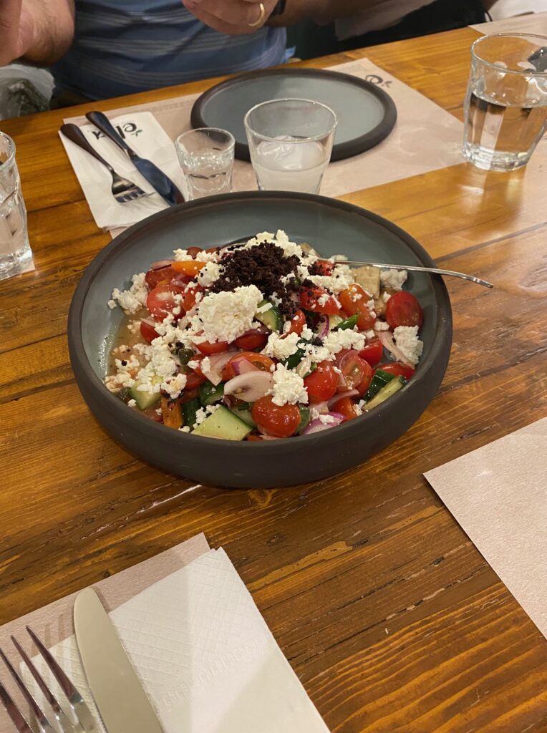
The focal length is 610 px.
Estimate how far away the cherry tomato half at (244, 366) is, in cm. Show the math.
Edges: (221, 373), (273, 362)
Real size ≈ 3.1 cm
Apparent size = √((273 - 221)² + (373 - 362)²) = 53 px
Depth = focal length × real size / apparent size = 610 × 3.1 / 53 = 35.7 cm
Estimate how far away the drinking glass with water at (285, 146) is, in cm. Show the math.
Edges: (290, 98), (290, 191)
Real size ≈ 8.3 cm
Apparent size = 191 - 98 = 93 px
Depth = focal length × real size / apparent size = 610 × 8.3 / 93 = 54.4 cm
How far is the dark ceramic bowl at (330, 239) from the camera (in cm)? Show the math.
Edges: (67, 333), (453, 333)
Real size ≈ 24.5 cm
Apparent size = 453 - 67 = 386 px
Depth = focal length × real size / apparent size = 610 × 24.5 / 386 = 38.7 cm
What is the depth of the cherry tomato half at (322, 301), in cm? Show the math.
Edges: (299, 295), (340, 307)
Real size ≈ 2.7 cm
Apparent size = √((340 - 299)² + (307 - 295)²) = 43 px
Depth = focal length × real size / apparent size = 610 × 2.7 / 43 = 38.3 cm
